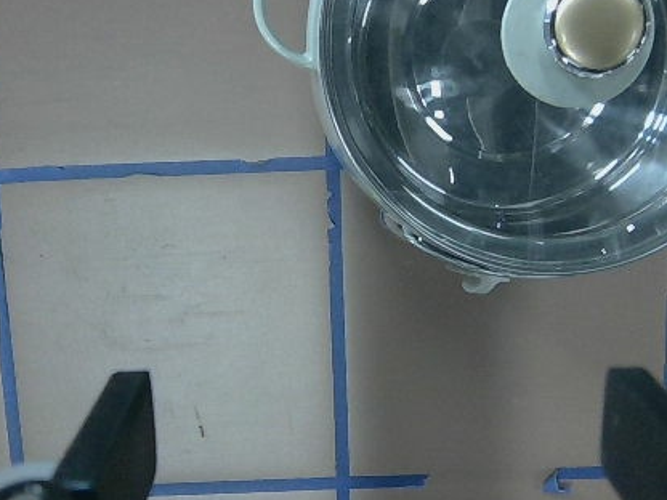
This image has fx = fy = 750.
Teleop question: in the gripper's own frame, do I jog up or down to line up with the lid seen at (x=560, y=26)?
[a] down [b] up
[b] up
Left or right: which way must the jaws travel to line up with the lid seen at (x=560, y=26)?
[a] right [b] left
[a] right
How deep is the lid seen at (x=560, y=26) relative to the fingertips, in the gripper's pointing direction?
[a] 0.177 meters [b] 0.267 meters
[a] 0.177 meters
